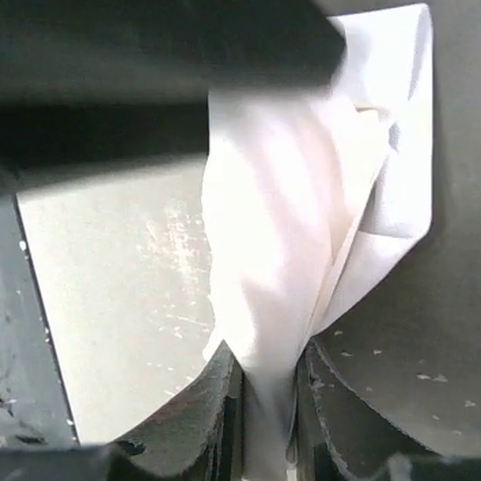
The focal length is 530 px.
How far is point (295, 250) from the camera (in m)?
0.115
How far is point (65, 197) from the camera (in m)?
0.226
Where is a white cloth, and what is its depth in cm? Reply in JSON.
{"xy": [317, 200], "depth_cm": 11.7}
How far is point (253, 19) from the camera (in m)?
0.090
